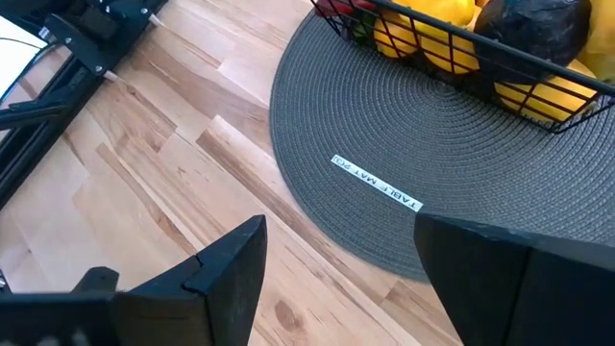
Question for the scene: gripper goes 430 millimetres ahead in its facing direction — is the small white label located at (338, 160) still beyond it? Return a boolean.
false
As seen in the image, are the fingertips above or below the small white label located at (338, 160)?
below
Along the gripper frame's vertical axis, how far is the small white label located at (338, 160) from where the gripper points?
down 43 millimetres
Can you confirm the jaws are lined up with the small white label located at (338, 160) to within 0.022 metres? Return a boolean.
false
